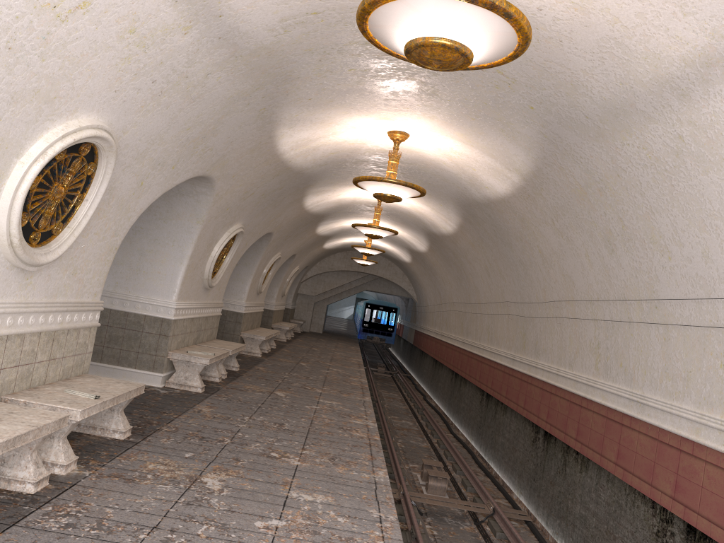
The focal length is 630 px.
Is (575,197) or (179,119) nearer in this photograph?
(179,119)

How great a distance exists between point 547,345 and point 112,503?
7003mm

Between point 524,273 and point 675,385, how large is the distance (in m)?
4.64

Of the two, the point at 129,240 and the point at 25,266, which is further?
the point at 129,240

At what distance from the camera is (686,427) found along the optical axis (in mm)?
5524

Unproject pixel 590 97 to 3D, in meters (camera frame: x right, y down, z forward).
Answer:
(1.91, -1.45, 5.22)

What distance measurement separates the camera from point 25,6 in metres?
3.26

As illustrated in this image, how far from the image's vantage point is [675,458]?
5647mm

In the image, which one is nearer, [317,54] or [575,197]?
[317,54]

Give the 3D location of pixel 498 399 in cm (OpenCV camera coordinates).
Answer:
(270, 255, 1245)

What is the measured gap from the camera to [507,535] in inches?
312

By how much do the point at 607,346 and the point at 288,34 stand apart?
5.01 meters

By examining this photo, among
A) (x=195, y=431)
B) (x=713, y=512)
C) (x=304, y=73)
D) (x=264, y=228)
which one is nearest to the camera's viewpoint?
(x=713, y=512)

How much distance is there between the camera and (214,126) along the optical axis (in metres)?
6.39

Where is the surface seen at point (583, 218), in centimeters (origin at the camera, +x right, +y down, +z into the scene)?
(252, -60, 711)

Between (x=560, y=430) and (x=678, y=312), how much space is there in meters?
3.35

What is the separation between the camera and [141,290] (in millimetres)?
8985

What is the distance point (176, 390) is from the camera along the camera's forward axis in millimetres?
8866

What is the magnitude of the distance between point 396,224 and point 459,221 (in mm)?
4859

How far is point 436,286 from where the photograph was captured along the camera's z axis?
2060 centimetres

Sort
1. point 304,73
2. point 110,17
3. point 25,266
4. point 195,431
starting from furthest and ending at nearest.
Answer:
1. point 195,431
2. point 304,73
3. point 25,266
4. point 110,17

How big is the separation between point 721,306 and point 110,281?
299 inches

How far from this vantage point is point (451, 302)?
60.6 ft
